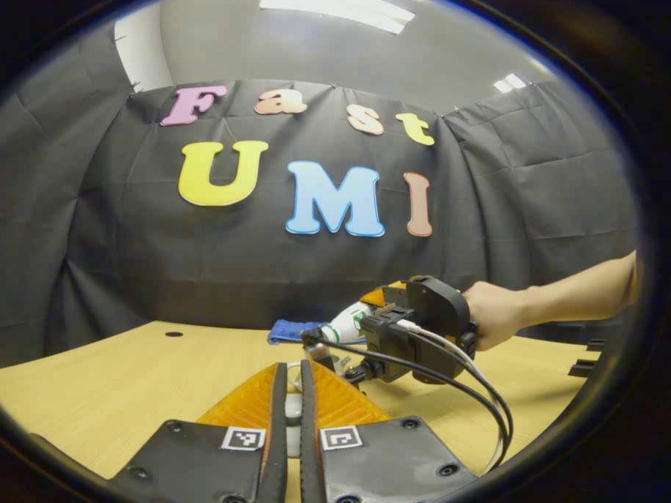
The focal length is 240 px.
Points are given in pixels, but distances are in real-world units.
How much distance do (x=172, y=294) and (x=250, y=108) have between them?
0.961 metres

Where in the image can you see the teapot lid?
[293,408]

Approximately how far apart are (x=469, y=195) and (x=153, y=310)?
1.557 meters

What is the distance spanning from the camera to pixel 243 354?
489 mm

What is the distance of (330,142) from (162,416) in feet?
3.597

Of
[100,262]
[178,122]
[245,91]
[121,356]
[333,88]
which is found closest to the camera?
[121,356]

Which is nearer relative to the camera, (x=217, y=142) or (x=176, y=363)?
(x=176, y=363)

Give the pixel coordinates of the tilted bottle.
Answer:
[348,322]

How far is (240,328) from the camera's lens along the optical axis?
2.416 ft

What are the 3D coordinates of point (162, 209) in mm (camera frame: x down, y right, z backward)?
(-186, -605, -653)

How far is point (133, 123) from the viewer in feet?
2.050

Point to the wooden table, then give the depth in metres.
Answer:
[127,381], 0.219 metres

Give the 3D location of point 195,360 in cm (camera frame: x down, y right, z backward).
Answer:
(27.8, -29.8, -39.7)

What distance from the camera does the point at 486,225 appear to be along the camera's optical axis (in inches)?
39.65

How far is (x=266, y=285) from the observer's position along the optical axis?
2.453 feet

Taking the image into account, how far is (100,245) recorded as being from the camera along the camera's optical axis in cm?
54.1

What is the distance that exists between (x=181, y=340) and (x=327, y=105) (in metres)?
1.265

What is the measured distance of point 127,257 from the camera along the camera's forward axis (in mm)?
588

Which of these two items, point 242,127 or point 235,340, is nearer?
point 235,340

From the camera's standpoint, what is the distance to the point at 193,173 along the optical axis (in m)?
0.706
